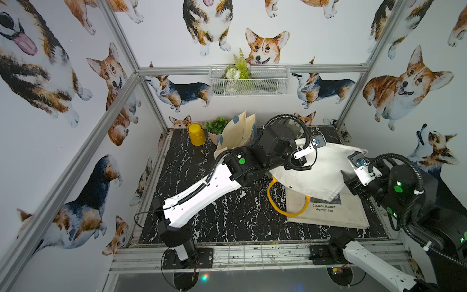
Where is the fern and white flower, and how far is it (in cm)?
(235, 72), 84.0 cm
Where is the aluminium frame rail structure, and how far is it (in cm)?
(282, 260), 75.4 cm
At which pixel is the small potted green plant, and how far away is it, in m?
(215, 128), 1.045 m
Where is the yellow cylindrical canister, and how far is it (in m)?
(197, 135), 1.081 m
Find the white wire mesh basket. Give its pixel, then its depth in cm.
(264, 80), 86.3 cm
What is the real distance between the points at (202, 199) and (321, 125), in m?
1.111
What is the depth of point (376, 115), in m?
0.937
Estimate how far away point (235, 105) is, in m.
1.149
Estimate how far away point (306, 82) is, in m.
1.037
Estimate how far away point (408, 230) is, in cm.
36.3
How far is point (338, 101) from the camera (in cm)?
113.9
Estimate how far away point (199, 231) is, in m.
0.826
